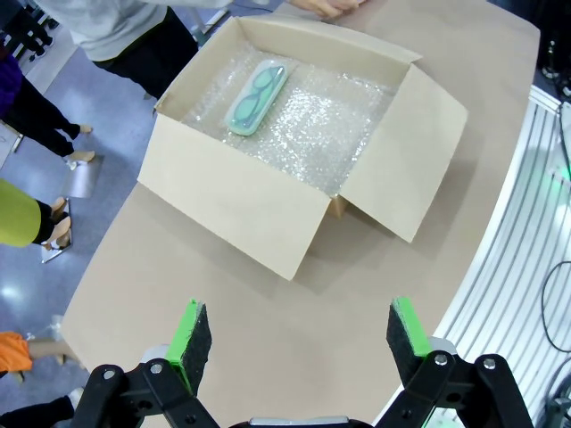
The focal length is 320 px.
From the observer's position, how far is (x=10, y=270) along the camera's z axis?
185.8cm

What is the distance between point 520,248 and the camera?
54.2 centimetres

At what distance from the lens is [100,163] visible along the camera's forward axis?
187.8 centimetres

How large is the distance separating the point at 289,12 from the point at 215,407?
830 millimetres

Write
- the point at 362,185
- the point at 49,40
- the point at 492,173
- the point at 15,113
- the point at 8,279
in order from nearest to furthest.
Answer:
the point at 362,185 < the point at 492,173 < the point at 15,113 < the point at 8,279 < the point at 49,40

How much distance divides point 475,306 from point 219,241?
1.625ft

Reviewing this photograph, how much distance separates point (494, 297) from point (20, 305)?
8.788 feet

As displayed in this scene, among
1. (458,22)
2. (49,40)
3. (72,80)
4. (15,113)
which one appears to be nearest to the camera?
(458,22)

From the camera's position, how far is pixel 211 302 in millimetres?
510

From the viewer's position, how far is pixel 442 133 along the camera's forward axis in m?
0.429

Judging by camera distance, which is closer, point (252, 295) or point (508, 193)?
point (252, 295)

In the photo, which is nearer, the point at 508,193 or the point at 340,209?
the point at 340,209

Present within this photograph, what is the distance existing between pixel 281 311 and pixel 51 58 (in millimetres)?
3865

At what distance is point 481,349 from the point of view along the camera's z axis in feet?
1.664

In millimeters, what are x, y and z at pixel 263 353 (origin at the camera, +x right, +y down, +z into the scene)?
(-33, 208, 470)

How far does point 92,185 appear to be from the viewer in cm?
183.9

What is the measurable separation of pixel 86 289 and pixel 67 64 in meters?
3.060

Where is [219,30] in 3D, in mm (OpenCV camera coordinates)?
(-128, -369, 552)

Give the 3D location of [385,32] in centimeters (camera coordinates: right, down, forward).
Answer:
(21.4, -39.6, 58.6)

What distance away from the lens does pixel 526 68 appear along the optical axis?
49.7cm

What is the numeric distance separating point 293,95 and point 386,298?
39.2 cm

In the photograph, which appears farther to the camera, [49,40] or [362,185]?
[49,40]

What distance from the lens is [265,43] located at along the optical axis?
59.2cm
